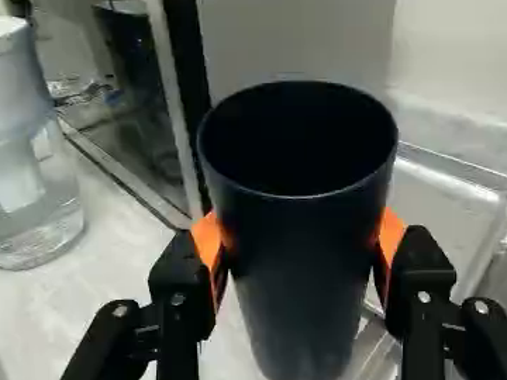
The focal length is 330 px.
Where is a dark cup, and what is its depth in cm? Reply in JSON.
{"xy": [304, 280], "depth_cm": 12.3}
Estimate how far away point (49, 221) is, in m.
0.39
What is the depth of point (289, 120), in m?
0.17
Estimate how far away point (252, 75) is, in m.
0.32
